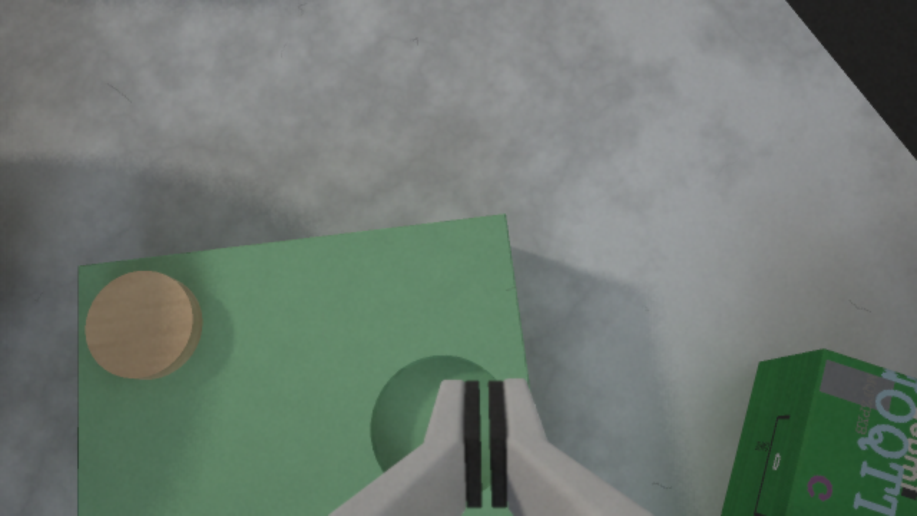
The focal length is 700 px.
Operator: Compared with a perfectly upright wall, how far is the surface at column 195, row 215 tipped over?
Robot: around 90 deg
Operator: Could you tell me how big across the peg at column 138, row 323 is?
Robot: around 1 inch
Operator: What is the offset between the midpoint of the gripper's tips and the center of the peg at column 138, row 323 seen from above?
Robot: around 3 inches
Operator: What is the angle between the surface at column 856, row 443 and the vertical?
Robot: around 90 deg
